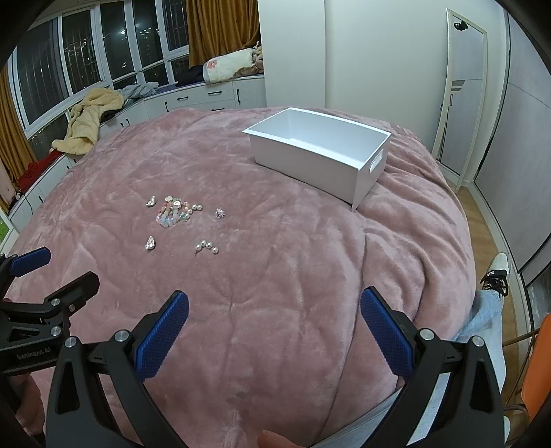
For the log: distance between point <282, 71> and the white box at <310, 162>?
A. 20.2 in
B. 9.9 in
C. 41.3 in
C.
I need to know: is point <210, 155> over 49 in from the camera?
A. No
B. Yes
A.
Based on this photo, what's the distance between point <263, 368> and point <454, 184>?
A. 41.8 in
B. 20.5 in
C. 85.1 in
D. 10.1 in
C.
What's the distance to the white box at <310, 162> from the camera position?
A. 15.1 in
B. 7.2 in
A.
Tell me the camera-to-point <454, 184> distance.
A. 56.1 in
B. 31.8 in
A.
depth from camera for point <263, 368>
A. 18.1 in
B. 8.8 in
B.
